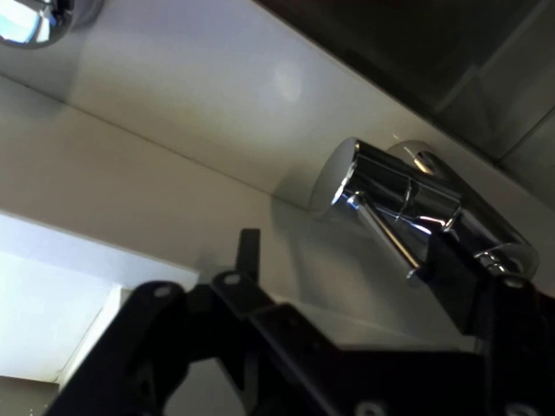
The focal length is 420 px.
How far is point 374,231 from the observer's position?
190 millimetres

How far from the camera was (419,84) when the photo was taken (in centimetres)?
47.8

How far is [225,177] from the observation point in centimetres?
27.3

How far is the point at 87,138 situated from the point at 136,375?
0.163 m

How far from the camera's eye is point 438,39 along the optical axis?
1.488 ft

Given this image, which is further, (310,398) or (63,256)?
(63,256)

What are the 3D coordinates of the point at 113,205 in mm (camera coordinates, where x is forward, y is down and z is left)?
(187, -1, 73)

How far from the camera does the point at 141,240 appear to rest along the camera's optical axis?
181 millimetres

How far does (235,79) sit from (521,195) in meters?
0.266

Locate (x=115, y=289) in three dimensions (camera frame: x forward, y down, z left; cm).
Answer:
(17.9, 3.5, 6.9)

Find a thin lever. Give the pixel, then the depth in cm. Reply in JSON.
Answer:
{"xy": [387, 237], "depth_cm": 18.1}

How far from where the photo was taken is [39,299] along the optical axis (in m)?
0.174

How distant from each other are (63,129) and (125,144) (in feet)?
0.109

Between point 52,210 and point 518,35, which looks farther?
point 518,35

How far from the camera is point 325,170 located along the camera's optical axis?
0.236m

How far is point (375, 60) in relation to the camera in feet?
1.474

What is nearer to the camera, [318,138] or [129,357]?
[129,357]

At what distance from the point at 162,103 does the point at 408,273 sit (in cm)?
16.1

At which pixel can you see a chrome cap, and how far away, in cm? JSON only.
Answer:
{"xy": [29, 22], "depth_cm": 15.1}
